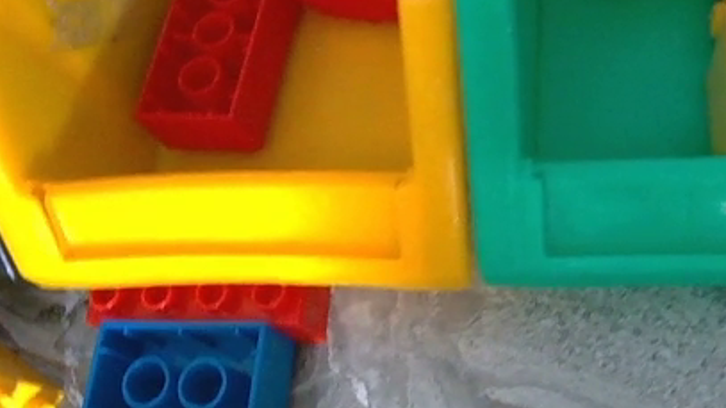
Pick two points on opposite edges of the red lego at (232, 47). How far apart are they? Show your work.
Physical size ≈ 3.8 cm
Edge pixels: (163, 28), (287, 62)
Size in pixels = √((287 - 163)² + (62 - 28)²) = 129 px
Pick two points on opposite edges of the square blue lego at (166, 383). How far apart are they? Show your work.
Physical size ≈ 5.1 cm
Edge pixels: (89, 381), (289, 388)
Size in pixels = √((289 - 89)² + (388 - 381)²) = 200 px
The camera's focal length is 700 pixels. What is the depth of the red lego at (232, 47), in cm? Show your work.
Depth = focal length × physical size / size in pixels = 700 × 3.8 / 129 = 20.6 cm
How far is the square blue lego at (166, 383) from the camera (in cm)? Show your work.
Depth = focal length × physical size / size in pixels = 700 × 5.1 / 200 = 17.8 cm
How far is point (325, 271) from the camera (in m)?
0.165
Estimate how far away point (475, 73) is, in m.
0.133
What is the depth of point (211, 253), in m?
0.169
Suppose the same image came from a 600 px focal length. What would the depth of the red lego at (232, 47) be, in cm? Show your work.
Depth = focal length × physical size / size in pixels = 600 × 3.8 / 129 = 17.7 cm
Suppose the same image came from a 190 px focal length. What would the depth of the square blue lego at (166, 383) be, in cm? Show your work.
Depth = focal length × physical size / size in pixels = 190 × 5.1 / 200 = 4.8 cm
